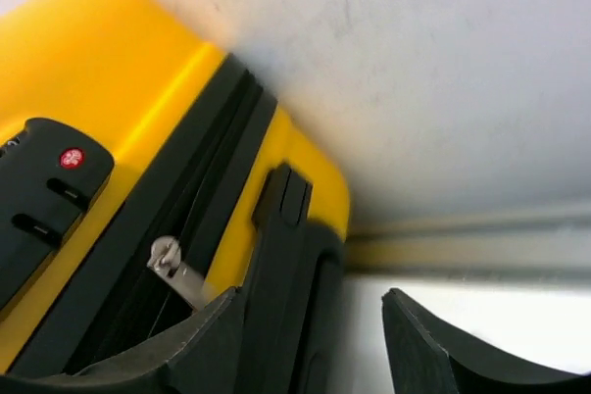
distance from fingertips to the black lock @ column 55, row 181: 9.7 centimeters.
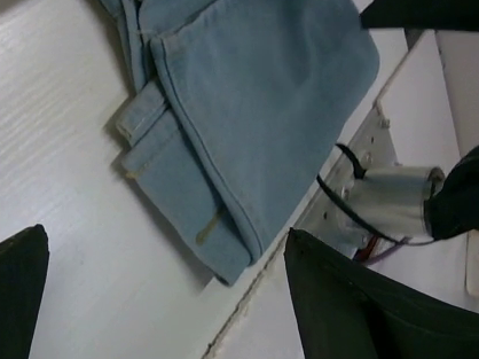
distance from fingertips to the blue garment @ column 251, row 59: 21.4 centimeters.
